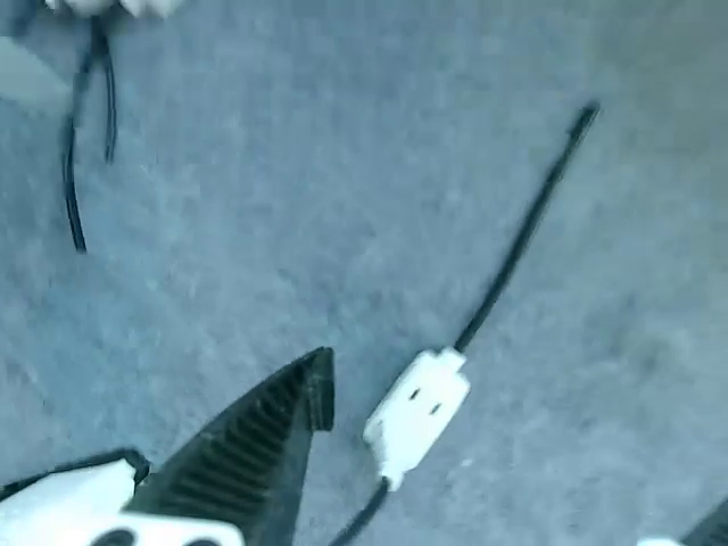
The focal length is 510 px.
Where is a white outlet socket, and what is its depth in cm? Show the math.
Position in the image: (416, 410)
Edge pixels: (376, 465), (458, 351)
Apparent span = √((458 - 376)² + (465 - 351)²) = 140 px
Real span ≈ 6.6 cm
Depth = focal length × real span / apparent span = 510 × 6.6 / 140 = 24.0 cm
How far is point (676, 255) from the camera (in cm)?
24.2
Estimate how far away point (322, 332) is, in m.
0.255
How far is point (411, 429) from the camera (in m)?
0.236
